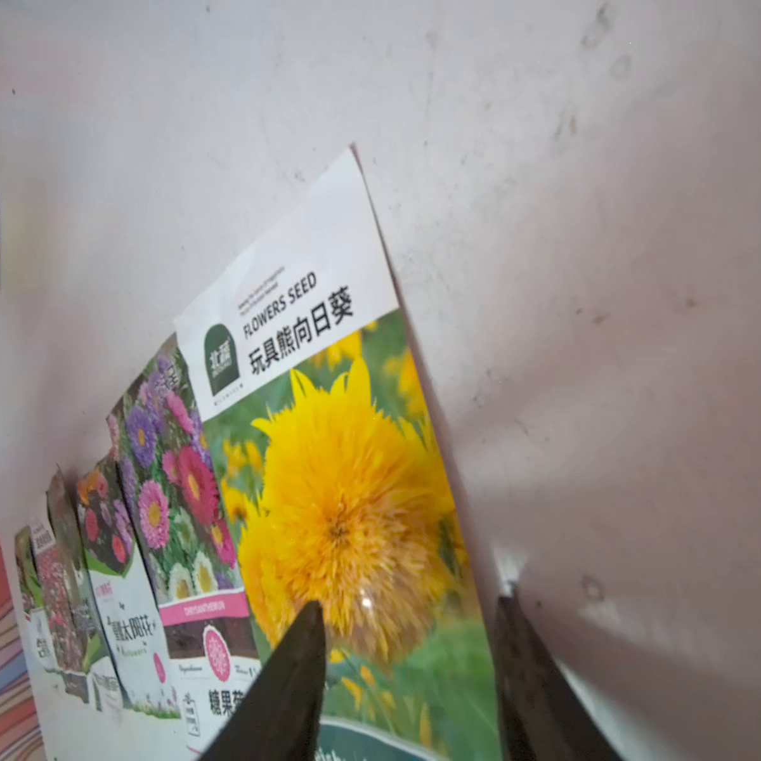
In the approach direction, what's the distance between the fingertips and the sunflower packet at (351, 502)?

3.4 cm

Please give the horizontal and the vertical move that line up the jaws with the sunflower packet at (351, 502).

left by 1.9 cm, up by 0.2 cm

